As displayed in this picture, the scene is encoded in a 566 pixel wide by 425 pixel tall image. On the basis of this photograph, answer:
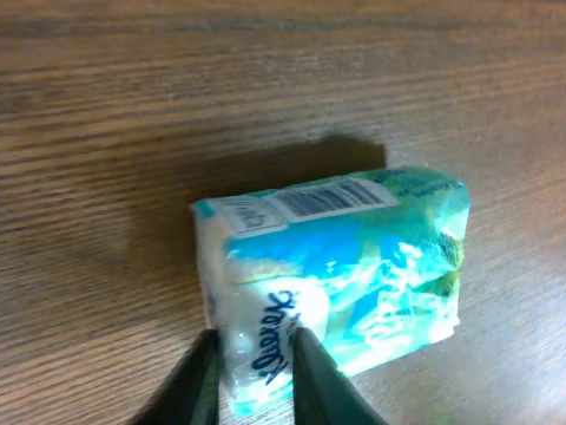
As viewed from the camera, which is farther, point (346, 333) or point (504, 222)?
point (504, 222)

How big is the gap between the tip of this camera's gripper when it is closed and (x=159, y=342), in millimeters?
29

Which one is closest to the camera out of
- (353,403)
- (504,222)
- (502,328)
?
(353,403)

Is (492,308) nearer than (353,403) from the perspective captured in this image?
No

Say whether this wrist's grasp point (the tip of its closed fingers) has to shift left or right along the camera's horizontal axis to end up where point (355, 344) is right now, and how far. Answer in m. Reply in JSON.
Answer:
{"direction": "right", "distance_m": 0.025}

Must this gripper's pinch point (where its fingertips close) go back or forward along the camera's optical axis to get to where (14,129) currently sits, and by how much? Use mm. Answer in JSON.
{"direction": "back", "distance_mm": 21}

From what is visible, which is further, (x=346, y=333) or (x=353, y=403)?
(x=346, y=333)

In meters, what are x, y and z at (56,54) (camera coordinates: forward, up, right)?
(0.074, 0.032, -0.046)

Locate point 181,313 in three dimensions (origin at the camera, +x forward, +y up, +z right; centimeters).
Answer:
(10.5, -2.8, -2.9)

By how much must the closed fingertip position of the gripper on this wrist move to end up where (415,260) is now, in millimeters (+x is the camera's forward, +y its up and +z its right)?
(1, 22, 39)

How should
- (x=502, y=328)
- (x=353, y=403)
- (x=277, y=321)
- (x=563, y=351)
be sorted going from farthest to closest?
1. (x=563, y=351)
2. (x=502, y=328)
3. (x=277, y=321)
4. (x=353, y=403)

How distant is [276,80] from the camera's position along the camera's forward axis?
0.100 meters

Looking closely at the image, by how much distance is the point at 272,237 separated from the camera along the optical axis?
0.081m

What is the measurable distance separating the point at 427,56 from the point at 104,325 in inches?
4.86

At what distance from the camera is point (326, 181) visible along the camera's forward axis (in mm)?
107

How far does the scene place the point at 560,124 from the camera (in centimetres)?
17.3

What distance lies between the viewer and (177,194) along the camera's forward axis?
9.5 cm

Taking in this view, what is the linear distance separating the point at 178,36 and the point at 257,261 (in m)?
0.053

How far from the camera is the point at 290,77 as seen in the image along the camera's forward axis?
102mm

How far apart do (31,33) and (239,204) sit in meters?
0.055

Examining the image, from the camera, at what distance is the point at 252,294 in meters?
0.080

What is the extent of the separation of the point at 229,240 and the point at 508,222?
14.6 cm

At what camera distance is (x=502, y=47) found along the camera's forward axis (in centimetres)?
14.0

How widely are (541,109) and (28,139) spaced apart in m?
0.183

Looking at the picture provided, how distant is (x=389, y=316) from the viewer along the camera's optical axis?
0.097m

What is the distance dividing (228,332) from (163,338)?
3.2 cm

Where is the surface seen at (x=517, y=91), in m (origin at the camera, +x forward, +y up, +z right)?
(0.151, 0.046, 0.089)
